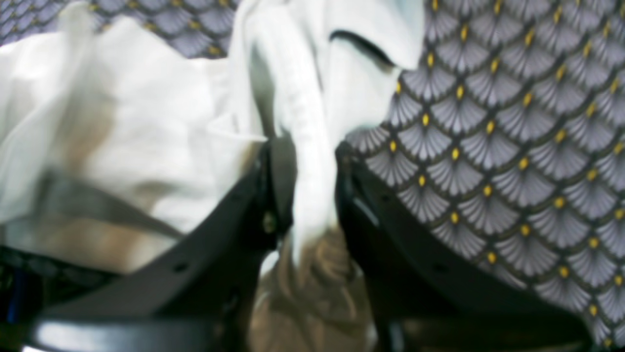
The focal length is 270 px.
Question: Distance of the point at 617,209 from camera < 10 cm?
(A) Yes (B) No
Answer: B

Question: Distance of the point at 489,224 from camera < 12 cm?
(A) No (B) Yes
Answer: A

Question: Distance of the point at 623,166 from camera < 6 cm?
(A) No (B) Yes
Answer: A

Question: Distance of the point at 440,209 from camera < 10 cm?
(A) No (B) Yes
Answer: A

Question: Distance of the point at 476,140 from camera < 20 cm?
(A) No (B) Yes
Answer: B

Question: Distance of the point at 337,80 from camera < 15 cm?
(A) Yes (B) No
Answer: A

